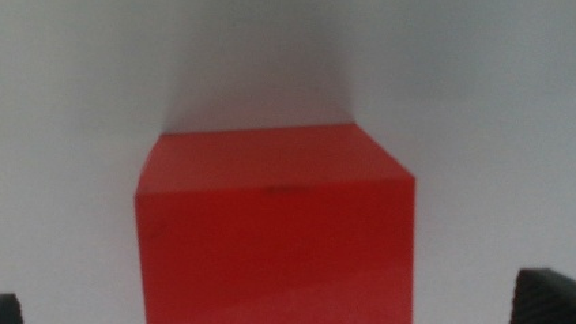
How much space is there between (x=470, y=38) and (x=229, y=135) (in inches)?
2.48

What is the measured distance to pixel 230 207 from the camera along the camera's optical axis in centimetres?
10.5

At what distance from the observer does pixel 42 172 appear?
0.15 metres

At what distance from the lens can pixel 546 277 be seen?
0.11 meters

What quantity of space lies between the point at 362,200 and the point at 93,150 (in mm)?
76

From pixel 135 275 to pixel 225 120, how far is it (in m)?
0.05

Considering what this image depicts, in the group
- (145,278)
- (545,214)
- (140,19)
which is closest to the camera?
(145,278)

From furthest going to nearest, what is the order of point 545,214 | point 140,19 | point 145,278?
point 545,214
point 140,19
point 145,278

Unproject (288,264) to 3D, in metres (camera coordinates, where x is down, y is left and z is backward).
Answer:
(0.018, 0.000, -0.109)

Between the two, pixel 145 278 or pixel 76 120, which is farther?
pixel 76 120

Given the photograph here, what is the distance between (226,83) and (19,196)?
0.06 metres

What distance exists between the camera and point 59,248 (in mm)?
156

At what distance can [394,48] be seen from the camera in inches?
6.04

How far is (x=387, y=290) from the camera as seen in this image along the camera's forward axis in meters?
0.11

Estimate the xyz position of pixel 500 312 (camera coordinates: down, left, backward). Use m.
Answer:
(0.041, -0.058, -0.174)

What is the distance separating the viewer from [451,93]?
0.516 feet

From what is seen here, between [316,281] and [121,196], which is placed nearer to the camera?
[316,281]

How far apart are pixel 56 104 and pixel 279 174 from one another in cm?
6.7

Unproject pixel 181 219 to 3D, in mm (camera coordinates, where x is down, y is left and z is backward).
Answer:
(10, 18, -105)

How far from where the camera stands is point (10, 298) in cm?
11.1

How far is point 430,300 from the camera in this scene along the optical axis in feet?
0.56
